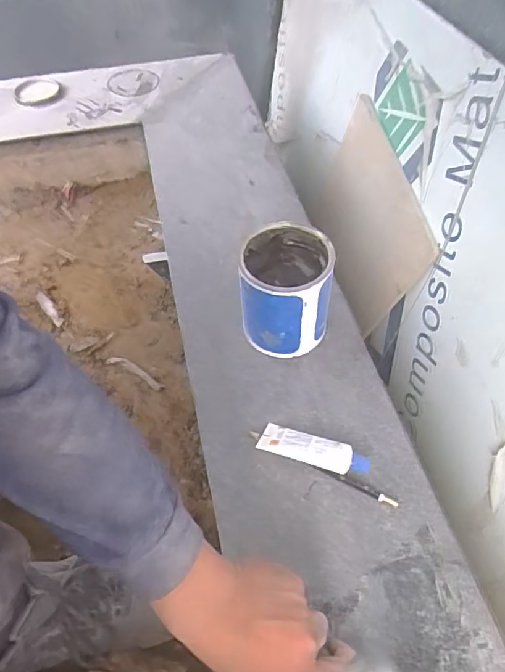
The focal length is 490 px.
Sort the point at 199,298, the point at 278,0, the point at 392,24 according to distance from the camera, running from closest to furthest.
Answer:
the point at 199,298
the point at 392,24
the point at 278,0

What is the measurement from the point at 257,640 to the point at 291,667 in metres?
0.03

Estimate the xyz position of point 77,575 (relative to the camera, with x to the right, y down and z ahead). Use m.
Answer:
(-0.180, 0.247, 0.506)

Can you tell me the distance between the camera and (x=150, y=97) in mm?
970

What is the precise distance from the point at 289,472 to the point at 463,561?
0.582 feet

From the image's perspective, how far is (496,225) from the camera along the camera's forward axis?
622mm

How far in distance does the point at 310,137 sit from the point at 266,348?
72.6 centimetres

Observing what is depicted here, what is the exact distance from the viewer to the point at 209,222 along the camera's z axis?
2.428 ft

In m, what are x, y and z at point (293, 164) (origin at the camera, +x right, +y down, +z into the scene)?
(0.100, -0.417, 1.192)

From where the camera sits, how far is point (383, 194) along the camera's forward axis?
880mm

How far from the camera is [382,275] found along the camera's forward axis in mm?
880

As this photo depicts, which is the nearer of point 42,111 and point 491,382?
point 491,382

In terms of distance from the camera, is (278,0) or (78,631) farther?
(278,0)

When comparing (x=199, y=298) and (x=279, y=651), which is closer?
(x=279, y=651)

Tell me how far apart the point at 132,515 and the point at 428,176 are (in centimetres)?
64.9

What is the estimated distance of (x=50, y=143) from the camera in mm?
948

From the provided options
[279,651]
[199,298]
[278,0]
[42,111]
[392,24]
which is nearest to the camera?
[279,651]

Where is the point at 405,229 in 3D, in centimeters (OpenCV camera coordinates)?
(24.9, -17.3, 79.7)

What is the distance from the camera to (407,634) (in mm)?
415

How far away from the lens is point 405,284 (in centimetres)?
79.7

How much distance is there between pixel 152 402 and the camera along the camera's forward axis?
0.72 meters

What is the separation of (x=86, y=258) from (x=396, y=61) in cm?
62.6

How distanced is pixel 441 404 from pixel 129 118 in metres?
0.76
